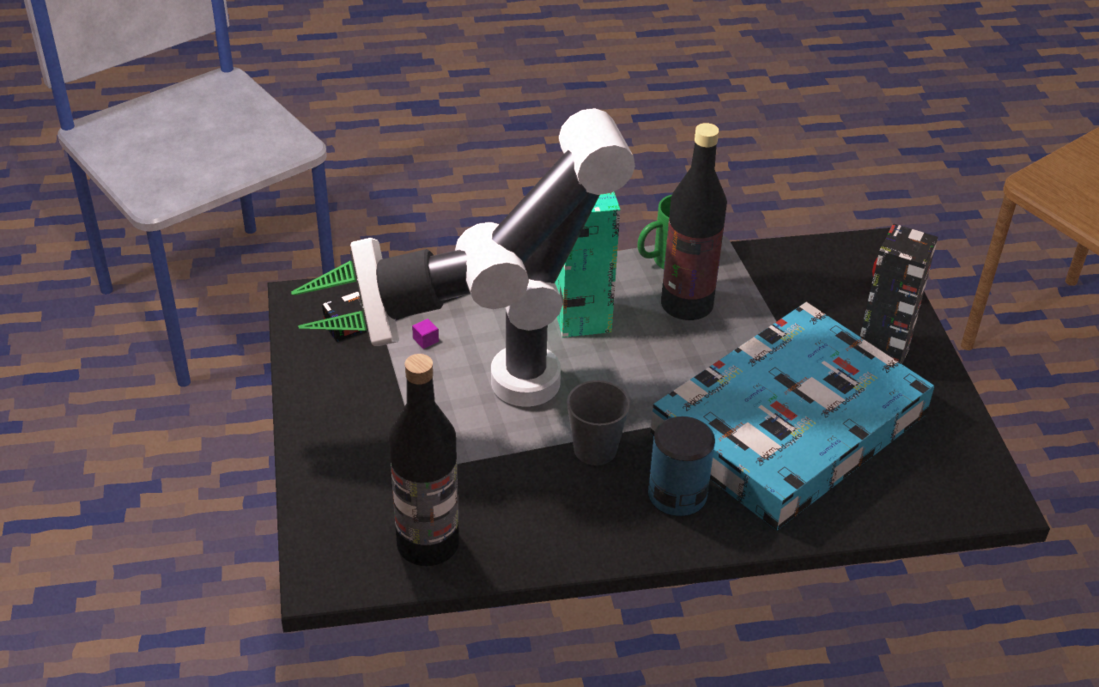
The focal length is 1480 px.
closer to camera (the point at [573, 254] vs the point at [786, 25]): The point at [573, 254]
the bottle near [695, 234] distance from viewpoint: 2.00 m
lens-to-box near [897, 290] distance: 1.94 m
